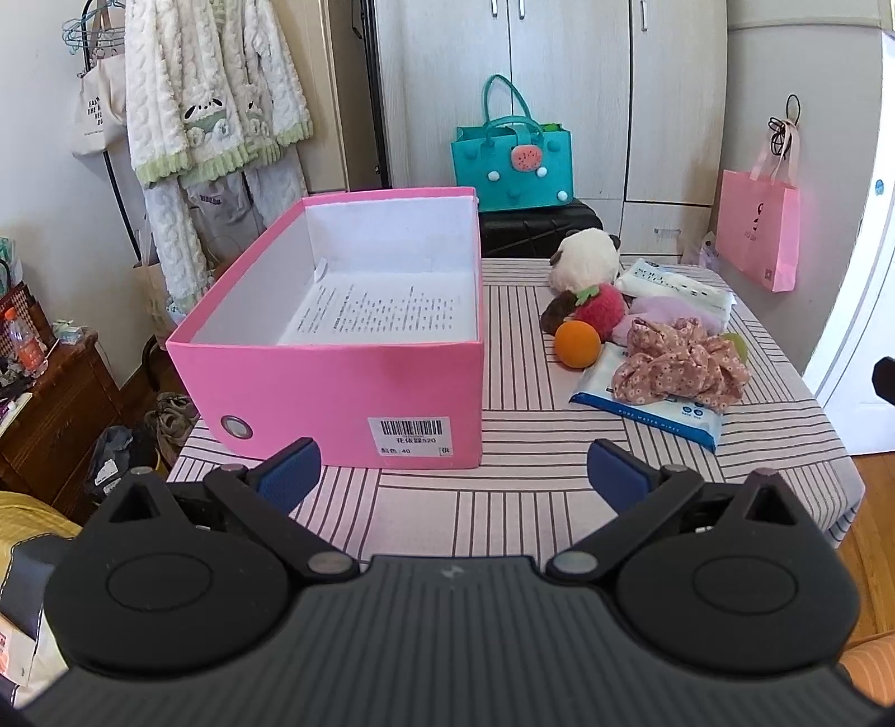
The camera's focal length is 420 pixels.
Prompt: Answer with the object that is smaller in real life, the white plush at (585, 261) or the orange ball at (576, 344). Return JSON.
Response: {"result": "orange ball"}

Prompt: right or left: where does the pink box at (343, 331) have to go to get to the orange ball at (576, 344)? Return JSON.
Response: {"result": "right"}

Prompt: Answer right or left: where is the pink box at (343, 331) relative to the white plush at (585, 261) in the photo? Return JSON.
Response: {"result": "left"}

